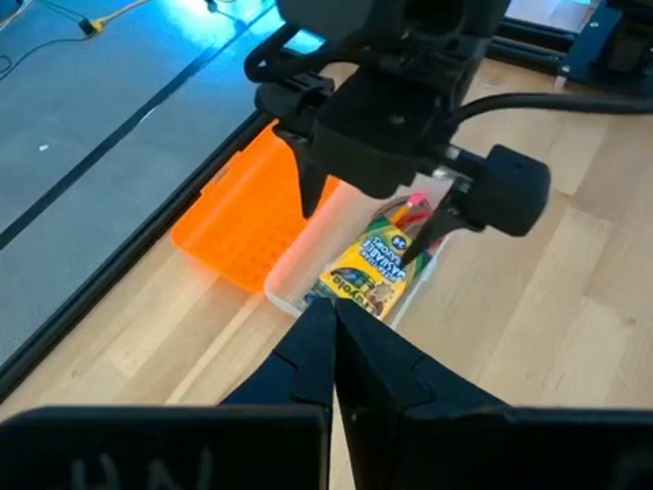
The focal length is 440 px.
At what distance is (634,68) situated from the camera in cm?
57.5

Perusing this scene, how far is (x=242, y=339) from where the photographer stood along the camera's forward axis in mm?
449

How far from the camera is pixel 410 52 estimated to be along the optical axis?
9.50 inches

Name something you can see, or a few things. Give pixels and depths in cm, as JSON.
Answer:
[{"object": "crayons", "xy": [374, 266], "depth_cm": 43.5}]

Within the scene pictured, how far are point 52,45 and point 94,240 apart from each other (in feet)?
4.96

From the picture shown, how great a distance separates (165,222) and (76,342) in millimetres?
168

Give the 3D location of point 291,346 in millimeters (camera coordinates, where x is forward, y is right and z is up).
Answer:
(78, -6, -18)

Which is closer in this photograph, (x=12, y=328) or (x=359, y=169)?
(x=359, y=169)

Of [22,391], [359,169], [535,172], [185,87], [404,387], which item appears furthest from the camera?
[185,87]

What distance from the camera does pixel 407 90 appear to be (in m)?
0.25

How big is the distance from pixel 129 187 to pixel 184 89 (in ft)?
2.03

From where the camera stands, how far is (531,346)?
42.9 cm

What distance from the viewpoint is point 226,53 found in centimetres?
220.3

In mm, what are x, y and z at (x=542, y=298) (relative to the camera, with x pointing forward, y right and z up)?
(454, 213, -53)

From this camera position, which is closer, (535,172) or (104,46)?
(535,172)

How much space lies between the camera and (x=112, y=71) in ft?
7.18

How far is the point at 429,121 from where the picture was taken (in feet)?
0.78

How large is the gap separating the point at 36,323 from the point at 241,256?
4.232 ft
